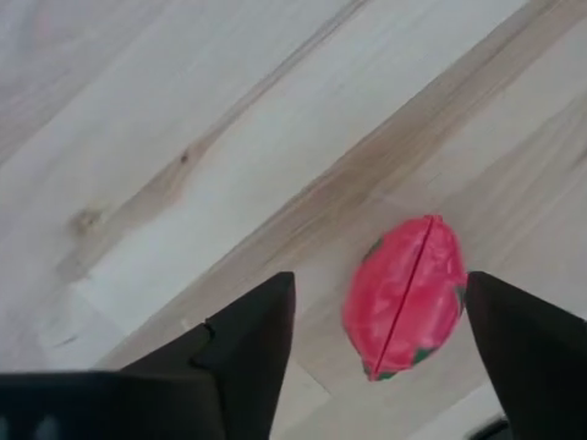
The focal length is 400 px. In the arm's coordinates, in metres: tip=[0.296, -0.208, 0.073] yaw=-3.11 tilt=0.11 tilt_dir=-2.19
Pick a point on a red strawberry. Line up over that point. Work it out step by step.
Red strawberry: at (405, 297)
Going straight down, the gripper lands at: (358, 221)
Error right in the picture ≈ 0.013 m
Error up in the picture ≈ -0.019 m
Picture right, in the arm's axes = (cos(yaw), sin(yaw)) = (cos(-3.11), sin(-3.11)) = (-1.000, -0.032)
Picture up, in the arm's axes = (-sin(yaw), cos(yaw)) = (0.032, -1.000)
Move = error right × picture right + error up × picture up = 0.013 × (-1.000, -0.032) + (-0.019) × (0.032, -1.000) = (-0.014, 0.019) m
Target = tip + move = (0.296, -0.208) + (-0.014, 0.019) = (0.282, -0.189) m
Length of the move = √((-0.014)² + 0.019²) = 0.024 m
Lined up before the move (within 0.02 m)? 0.024 ≥ 0.02, so no
